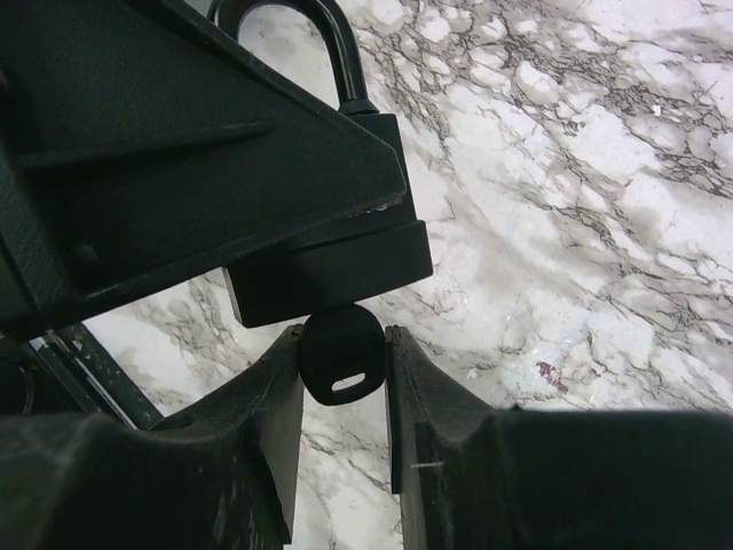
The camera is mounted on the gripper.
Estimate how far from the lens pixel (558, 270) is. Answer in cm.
30.1 centimetres.
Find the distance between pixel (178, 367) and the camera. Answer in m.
0.334 metres.
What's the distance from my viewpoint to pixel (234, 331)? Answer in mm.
332 millimetres.
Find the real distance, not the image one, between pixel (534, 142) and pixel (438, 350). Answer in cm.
16.3 centimetres.
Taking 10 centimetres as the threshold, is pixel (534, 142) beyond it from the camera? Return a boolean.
True
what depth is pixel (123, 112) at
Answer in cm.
8.1 centimetres.
